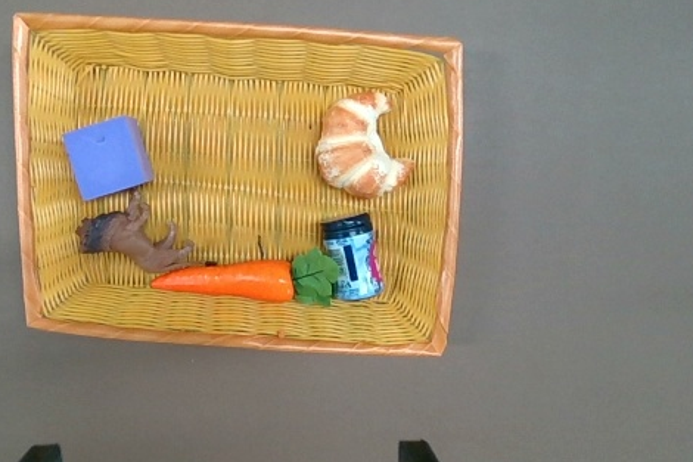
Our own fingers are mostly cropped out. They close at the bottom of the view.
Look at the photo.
Prompt: Is the orange wicker tray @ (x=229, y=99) inside 30 centimeters of the manipulator's finger tips?
Response: no

